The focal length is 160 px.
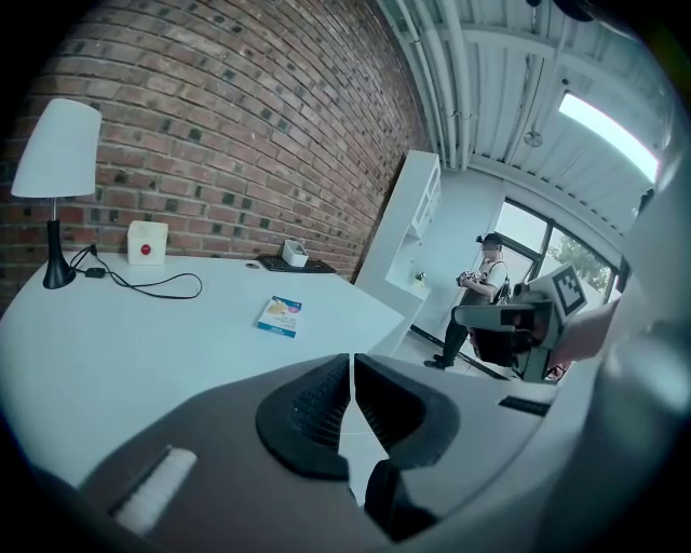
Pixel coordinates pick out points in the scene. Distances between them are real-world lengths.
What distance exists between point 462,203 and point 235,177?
2666 millimetres

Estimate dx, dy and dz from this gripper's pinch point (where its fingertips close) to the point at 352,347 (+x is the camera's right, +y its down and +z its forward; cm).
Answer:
(0.2, 13.7, 29.0)

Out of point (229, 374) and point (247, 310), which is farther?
point (247, 310)

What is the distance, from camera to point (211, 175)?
0.406 meters

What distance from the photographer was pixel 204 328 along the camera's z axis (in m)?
0.250

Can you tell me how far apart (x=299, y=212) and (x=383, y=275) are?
85.7 centimetres

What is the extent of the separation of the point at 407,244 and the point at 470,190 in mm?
1373

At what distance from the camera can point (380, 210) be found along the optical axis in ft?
4.615

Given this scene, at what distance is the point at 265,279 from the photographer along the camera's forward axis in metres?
0.559

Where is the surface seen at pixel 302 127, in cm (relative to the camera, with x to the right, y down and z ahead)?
(-19.9, -63.8, 56.0)

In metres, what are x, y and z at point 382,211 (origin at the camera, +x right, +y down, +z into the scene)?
(0.318, -0.581, 1.446)

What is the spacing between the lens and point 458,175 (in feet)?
6.524

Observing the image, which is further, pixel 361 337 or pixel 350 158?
pixel 350 158

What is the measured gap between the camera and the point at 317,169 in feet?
2.410

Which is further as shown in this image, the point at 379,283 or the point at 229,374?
the point at 379,283

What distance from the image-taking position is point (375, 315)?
635 millimetres

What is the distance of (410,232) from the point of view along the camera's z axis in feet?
5.299

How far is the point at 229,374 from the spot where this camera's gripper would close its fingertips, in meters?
0.240

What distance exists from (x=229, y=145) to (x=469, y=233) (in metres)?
2.658

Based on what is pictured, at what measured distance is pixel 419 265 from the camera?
231.6cm

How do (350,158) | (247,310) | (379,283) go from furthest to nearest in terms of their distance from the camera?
1. (379,283)
2. (350,158)
3. (247,310)

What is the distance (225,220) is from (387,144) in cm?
121.2

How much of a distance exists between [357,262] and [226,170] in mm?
1220

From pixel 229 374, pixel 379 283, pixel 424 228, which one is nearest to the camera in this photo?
pixel 229 374

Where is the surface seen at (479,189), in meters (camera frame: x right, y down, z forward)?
(1.936, -1.241, 1.866)

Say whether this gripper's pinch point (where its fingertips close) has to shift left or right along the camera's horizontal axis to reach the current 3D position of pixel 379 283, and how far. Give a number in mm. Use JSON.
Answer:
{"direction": "right", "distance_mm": 256}

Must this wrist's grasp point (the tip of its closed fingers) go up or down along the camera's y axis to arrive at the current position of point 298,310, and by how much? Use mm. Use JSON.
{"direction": "down", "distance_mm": 47}
